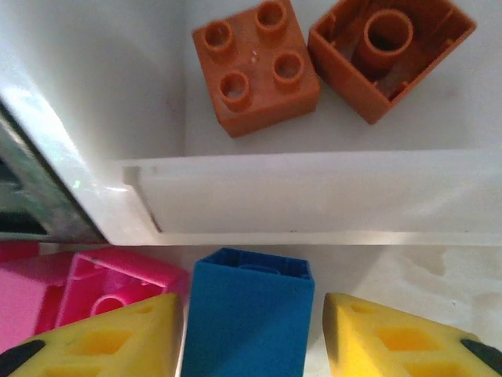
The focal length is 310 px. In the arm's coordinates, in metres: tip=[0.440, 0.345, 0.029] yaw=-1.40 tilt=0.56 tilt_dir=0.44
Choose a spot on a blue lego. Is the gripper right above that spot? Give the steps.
Blue lego: pixel (252, 298)
Going straight down, the gripper lands at: (253, 308)
Gap right in the picture ≈ 0.002 m
Gap up in the picture ≈ 0.007 m
Picture right, in the arm's axes = (cos(yaw), sin(yaw)) = (cos(-1.40), sin(-1.40)) = (0.170, -0.985)
Picture up, in the arm's axes = (-sin(yaw), cos(yaw)) = (0.985, 0.170)
Move = gap right × picture right + gap up × picture up = 0.002 × (0.170, -0.985) + 0.007 × (0.985, 0.170) = (0.007, -0.001) m
Target = tip + move = (0.440, 0.345) + (0.007, -0.001) = (0.447, 0.344) m
Distance to move = √(0.007² + (-0.001)²) = 0.007 m
Lined up (within 0.02 m)? 0.007 < 0.02, so yes
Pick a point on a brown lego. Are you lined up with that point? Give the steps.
Brown lego: pixel (262, 82)
Going straight down, the gripper lands at: (253, 308)
Gap right in the picture ≈ 0.004 m
Gap up in the picture ≈ 0.066 m
Picture right, in the arm's axes = (cos(yaw), sin(yaw)) = (cos(-1.40), sin(-1.40)) = (0.170, -0.985)
Picture up, in the arm's axes = (-sin(yaw), cos(yaw)) = (0.985, 0.170)
Move = gap right × picture right + gap up × picture up = 0.004 × (0.170, -0.985) + 0.066 × (0.985, 0.170) = (0.066, 0.007) m
Target = tip + move = (0.440, 0.345) + (0.066, 0.007) = (0.506, 0.352) m
Distance to move = √(0.066² + 0.007²) = 0.066 m
Lined up (within 0.02 m)? 0.066 ≥ 0.02, so no
